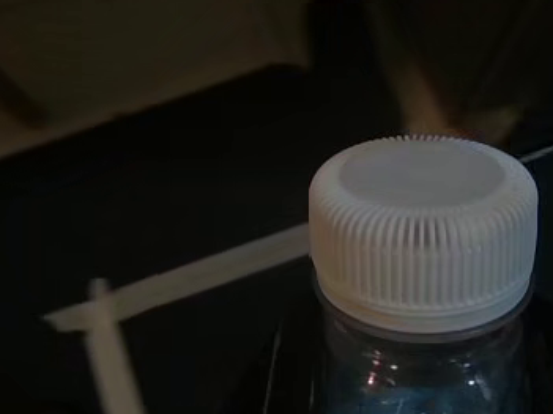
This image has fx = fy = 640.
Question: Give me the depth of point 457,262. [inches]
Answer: Roughly 2.7 inches from the viewpoint.

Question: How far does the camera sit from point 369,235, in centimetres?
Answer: I'd say 7.1 centimetres.

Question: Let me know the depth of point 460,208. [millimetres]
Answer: Depth: 69 millimetres.

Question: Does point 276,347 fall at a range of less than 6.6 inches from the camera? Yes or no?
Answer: Yes.

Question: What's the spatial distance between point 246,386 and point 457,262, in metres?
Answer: Somewhere around 0.029 metres.

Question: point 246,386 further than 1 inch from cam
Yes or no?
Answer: Yes.

